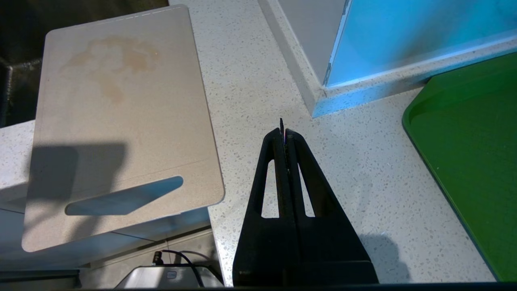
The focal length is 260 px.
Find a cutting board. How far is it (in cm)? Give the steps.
Position in the image: (120, 121)
Edge pixels: (33, 142), (207, 107)
Span in pixels = √((207 - 33)² + (142 - 107)²) = 177 px
Real span ≈ 25.8 cm
Distance = focal length · real span / span in pixels = 260 · 25.8 / 177 = 37.9 cm
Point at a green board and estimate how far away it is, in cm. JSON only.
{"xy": [468, 153], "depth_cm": 34.4}
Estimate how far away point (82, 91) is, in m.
0.41
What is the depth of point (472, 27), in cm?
31.2
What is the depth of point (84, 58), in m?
0.43
